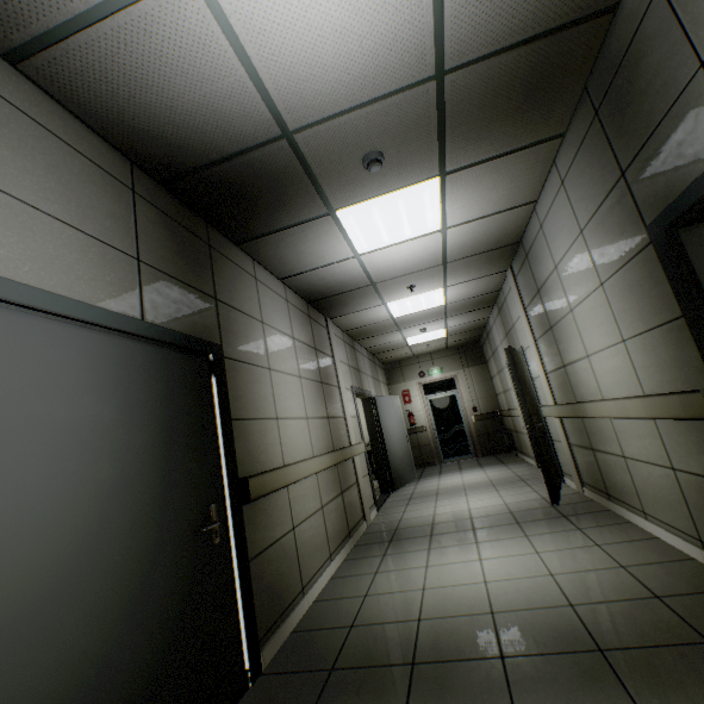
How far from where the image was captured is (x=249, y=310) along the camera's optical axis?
362 centimetres

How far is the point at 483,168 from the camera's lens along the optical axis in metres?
3.25

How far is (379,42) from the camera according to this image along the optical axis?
6.51 feet

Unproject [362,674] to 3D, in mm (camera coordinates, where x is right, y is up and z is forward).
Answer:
(58, -1861, 2255)

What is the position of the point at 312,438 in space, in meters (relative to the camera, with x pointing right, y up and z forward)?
(-0.46, -1.00, 4.43)

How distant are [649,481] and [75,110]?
480 centimetres

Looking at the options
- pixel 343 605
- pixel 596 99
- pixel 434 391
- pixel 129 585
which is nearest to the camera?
pixel 129 585

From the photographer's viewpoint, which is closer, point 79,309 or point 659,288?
point 79,309

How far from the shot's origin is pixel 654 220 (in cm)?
225

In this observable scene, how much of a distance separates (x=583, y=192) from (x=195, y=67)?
288cm

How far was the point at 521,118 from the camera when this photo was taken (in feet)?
9.06

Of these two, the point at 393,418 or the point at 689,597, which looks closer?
the point at 689,597

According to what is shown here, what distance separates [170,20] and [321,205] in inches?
67.5

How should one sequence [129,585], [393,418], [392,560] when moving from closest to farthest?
1. [129,585]
2. [392,560]
3. [393,418]

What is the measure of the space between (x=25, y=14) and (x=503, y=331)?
7.61 meters

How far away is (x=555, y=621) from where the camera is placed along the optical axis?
2406mm

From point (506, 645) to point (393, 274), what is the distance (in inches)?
157

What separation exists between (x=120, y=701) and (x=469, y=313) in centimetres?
772

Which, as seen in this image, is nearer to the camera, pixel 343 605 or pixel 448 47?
pixel 448 47

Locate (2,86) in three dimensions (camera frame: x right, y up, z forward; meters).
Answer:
(-1.59, 1.21, 1.67)

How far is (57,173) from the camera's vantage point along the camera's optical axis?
1.86 m

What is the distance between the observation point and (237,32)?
1.79 metres

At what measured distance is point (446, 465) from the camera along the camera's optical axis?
1094 cm
